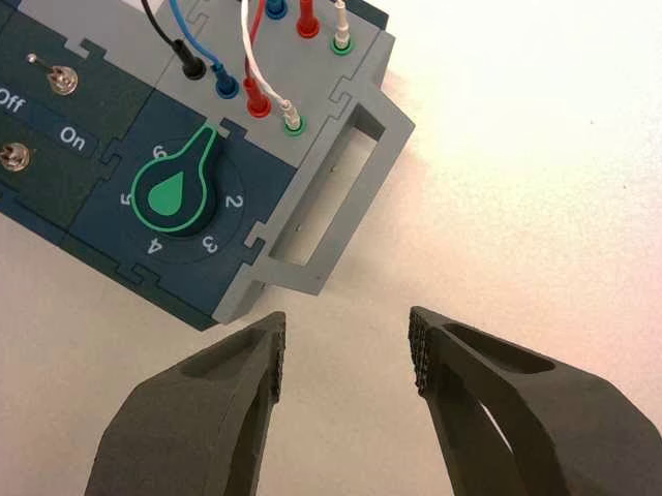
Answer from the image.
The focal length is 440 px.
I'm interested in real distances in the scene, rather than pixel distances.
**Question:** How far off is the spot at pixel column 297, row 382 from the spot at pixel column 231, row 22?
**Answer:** 25.4 cm.

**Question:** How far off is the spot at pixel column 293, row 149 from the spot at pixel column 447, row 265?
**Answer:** 15.7 cm.

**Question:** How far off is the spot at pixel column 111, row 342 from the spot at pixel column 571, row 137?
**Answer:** 39.9 cm.

